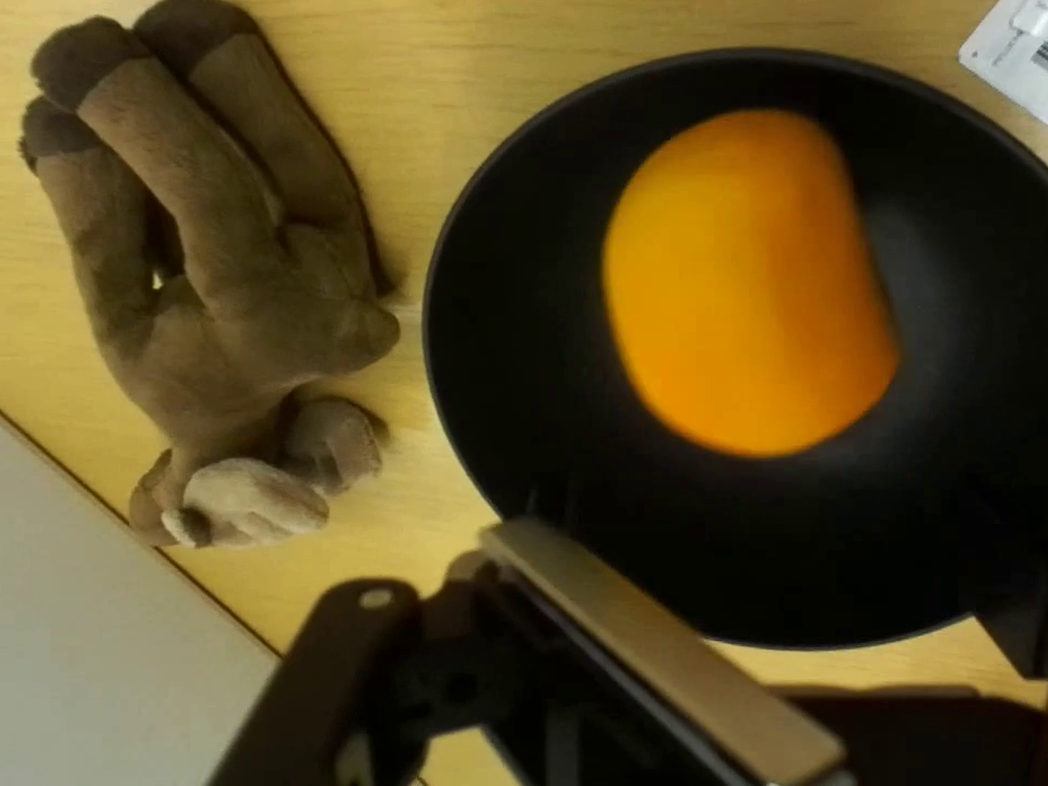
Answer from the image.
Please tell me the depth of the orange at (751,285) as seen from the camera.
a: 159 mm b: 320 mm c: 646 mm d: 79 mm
a

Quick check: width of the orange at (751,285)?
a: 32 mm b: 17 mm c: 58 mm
c

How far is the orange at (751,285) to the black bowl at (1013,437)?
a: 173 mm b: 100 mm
b

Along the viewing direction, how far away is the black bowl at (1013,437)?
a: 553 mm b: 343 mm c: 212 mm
c

